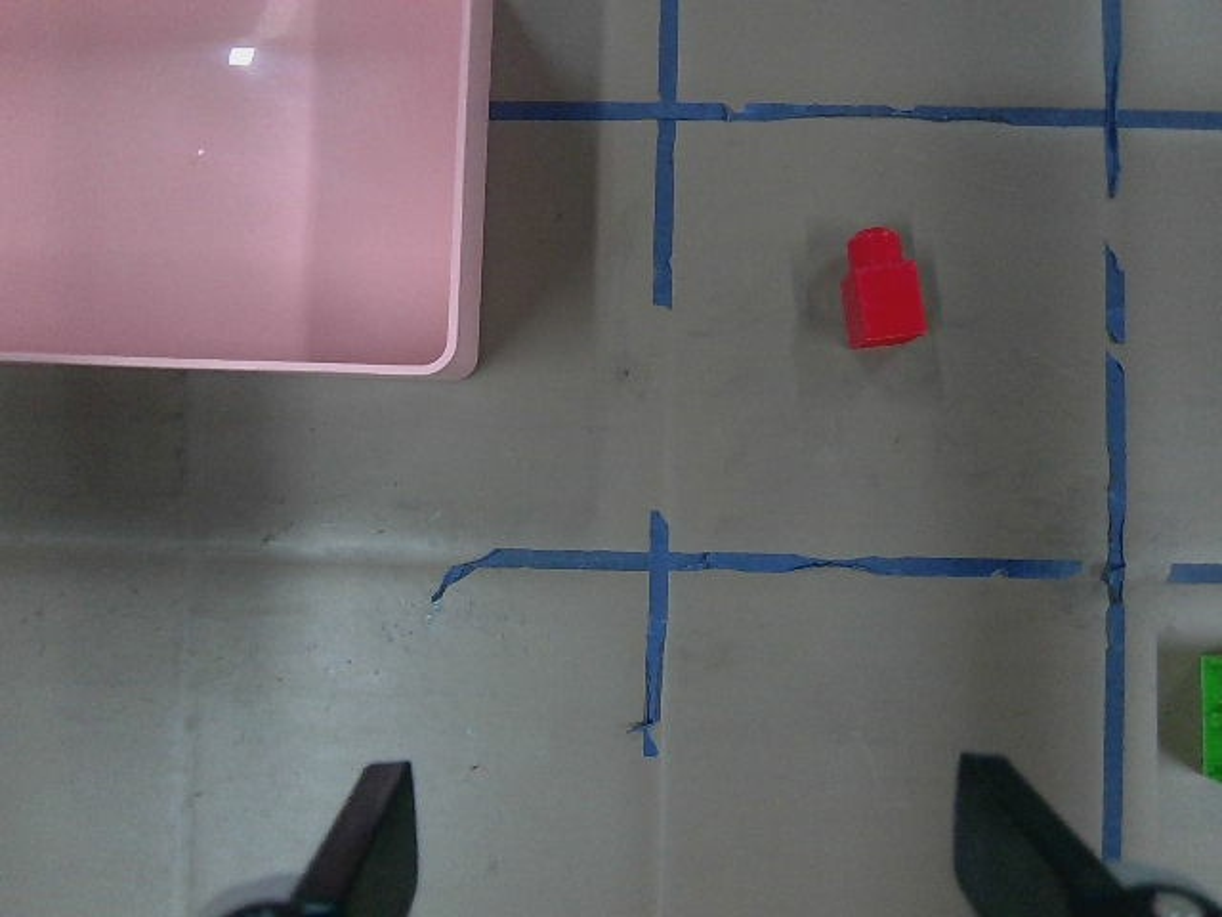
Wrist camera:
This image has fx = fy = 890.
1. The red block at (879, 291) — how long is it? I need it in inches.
2.5 in, roughly.
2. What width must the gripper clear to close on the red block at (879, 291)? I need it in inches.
Probably around 1.5 in.
